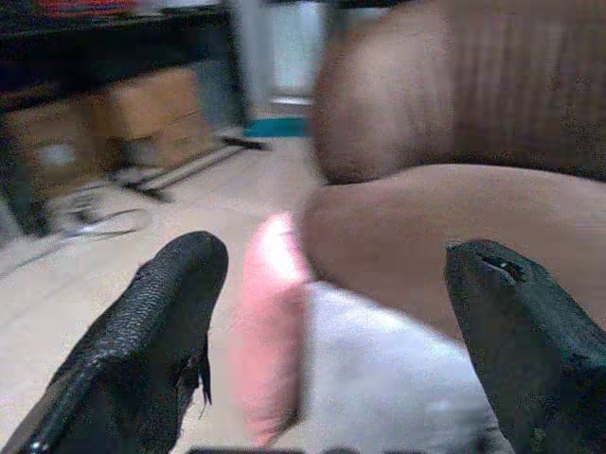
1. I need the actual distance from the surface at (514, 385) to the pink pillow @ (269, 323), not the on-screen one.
Around 23.8in, point to point.
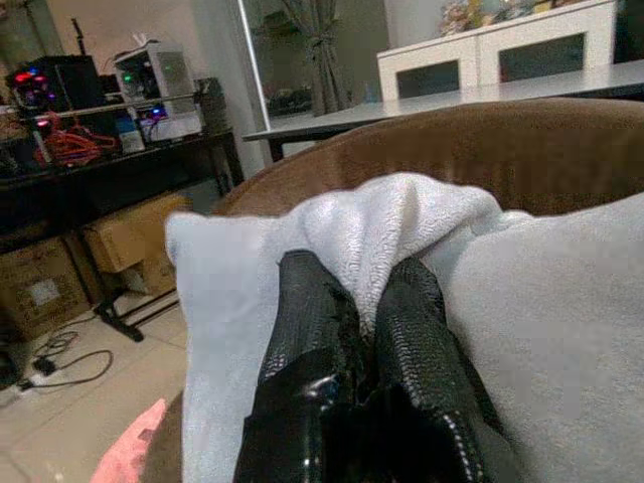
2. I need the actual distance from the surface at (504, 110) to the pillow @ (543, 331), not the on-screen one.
Around 26.3in, point to point.
